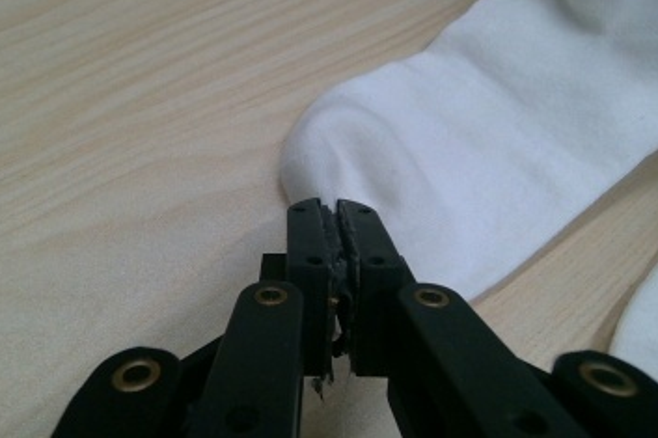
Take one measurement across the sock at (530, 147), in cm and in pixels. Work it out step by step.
Real size ≈ 8.0 cm
Endpoints: (441, 36), (580, 209)
Apparent size = √((580 − 441)² + (209 − 36)²) = 222 px
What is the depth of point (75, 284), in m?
0.106
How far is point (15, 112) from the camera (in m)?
0.128
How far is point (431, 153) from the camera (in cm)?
12.2
